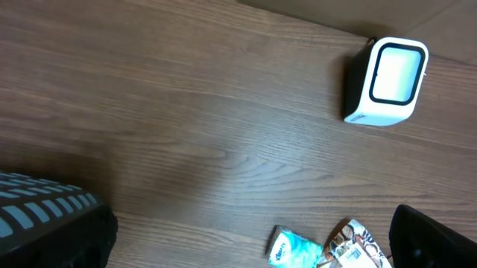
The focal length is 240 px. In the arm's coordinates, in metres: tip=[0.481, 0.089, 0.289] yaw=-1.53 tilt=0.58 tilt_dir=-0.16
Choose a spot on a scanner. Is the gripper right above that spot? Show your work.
Scanner: pixel (387, 82)
Where the gripper would land: (214, 175)
Offset right in the image ≈ 0.246 m
Offset up in the image ≈ 0.140 m
Image right, in the arm's axes = (cos(yaw), sin(yaw)) = (cos(-1.53), sin(-1.53)) = (0.041, -0.999)
Image up, in the arm's axes = (-sin(yaw), cos(yaw)) = (0.999, 0.041)
Move = offset right · image right + offset up · image up = 0.246 · (0.041, -0.999) + 0.140 · (0.999, 0.041) = (0.150, -0.240) m
Goal = tip + move = (0.481, 0.089) + (0.150, -0.240) = (0.631, -0.151) m
Distance to move = √(0.150² + (-0.240)²) = 0.283 m
Lined up (within 0.02 m)? 0.283 ≥ 0.02, so no
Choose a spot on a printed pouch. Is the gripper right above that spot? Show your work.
Printed pouch: pixel (358, 246)
Where the gripper would land: (214, 175)
Offset right in the image ≈ 0.223 m
Offset up in the image ≈ -0.106 m
Image right, in the arm's axes = (cos(yaw), sin(yaw)) = (cos(-1.53), sin(-1.53)) = (0.041, -0.999)
Image up, in the arm's axes = (-sin(yaw), cos(yaw)) = (0.999, 0.041)
Move = offset right · image right + offset up · image up = 0.223 · (0.041, -0.999) + (-0.106) · (0.999, 0.041) = (-0.097, -0.227) m
Goal = tip + move = (0.481, 0.089) + (-0.097, -0.227) = (0.384, -0.138) m
Distance to move = √((-0.097)² + (-0.227)²) = 0.247 m
Lined up (within 0.02 m)? 0.247 ≥ 0.02, so no
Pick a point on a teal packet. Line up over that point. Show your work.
Teal packet: pixel (293, 248)
Where the gripper would land: (214, 175)
Offset right in the image ≈ 0.119 m
Offset up in the image ≈ -0.106 m
Image right, in the arm's axes = (cos(yaw), sin(yaw)) = (cos(-1.53), sin(-1.53)) = (0.041, -0.999)
Image up, in the arm's axes = (-sin(yaw), cos(yaw)) = (0.999, 0.041)
Move = offset right · image right + offset up · image up = 0.119 · (0.041, -0.999) + (-0.106) · (0.999, 0.041) = (-0.101, -0.123) m
Goal = tip + move = (0.481, 0.089) + (-0.101, -0.123) = (0.380, -0.034) m
Distance to move = √((-0.101)² + (-0.123)²) = 0.159 m
Lined up already (within 0.02 m)? 0.159 ≥ 0.02, so no
